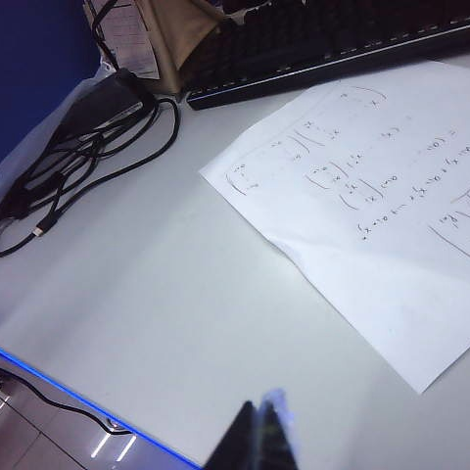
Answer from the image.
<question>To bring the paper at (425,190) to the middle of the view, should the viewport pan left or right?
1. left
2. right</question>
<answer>2</answer>
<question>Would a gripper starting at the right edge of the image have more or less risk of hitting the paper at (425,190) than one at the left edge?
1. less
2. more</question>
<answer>2</answer>
